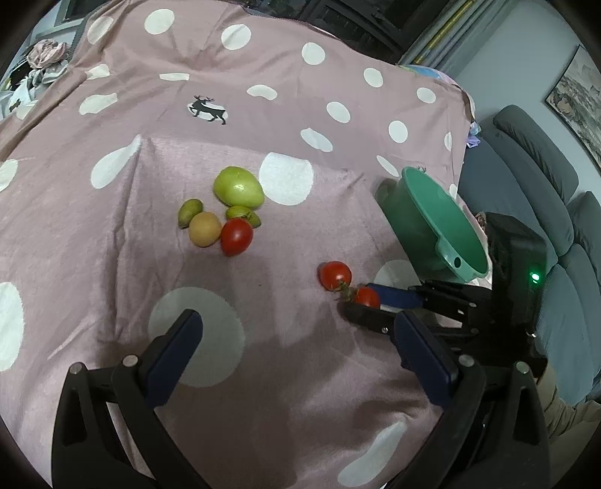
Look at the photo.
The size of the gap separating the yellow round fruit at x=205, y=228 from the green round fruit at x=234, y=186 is 2.8 centimetres.
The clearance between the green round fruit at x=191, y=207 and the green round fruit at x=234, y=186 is 1.9 centimetres.
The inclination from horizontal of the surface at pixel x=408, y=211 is 78°.
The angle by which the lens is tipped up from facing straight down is 45°.
